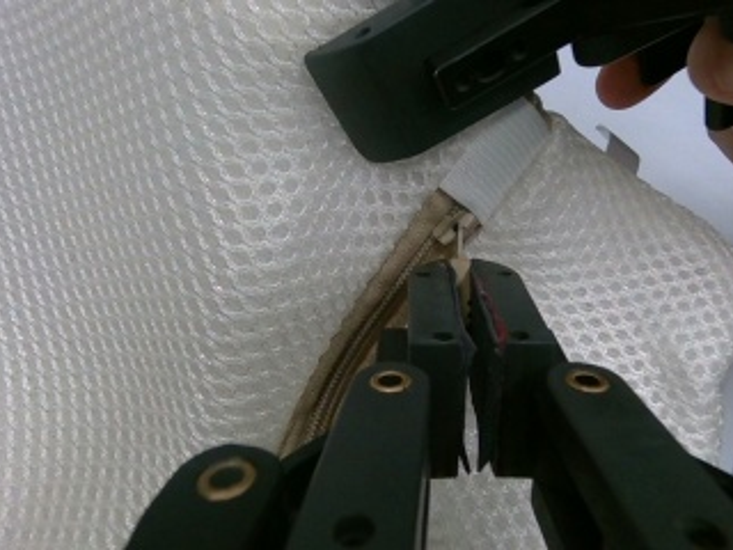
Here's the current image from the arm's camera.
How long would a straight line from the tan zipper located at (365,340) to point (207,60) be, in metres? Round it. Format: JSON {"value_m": 0.07}
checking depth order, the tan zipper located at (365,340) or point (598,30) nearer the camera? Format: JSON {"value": "point (598,30)"}
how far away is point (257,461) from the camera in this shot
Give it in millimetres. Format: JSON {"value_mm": 60}
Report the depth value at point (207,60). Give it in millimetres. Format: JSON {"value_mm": 113}
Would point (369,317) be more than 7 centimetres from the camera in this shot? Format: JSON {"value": true}
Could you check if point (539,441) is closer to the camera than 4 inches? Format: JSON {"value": true}
